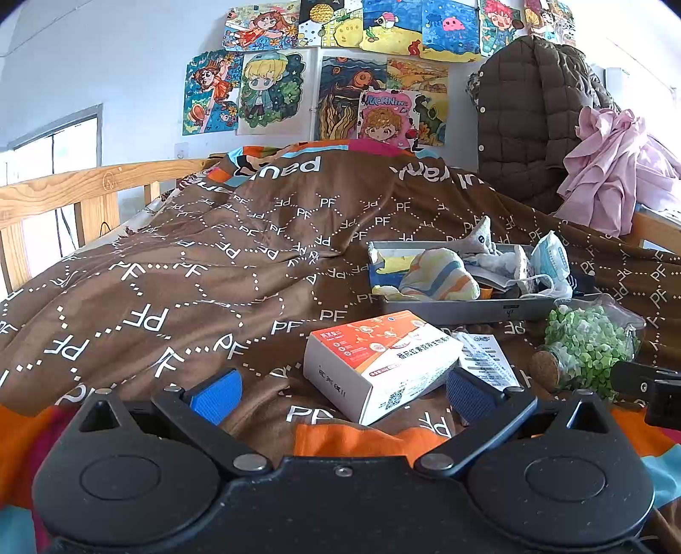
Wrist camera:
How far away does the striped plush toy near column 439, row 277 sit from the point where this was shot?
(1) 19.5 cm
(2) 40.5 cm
(2)
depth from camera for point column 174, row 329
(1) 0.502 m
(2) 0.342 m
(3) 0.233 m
(3)
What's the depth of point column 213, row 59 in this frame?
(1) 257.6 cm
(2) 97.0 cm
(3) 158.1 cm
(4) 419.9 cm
(2)
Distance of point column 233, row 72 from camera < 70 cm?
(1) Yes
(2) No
(2)
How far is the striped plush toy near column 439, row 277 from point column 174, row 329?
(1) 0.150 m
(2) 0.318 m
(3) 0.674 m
(2)
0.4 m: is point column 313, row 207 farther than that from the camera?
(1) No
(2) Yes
(2)
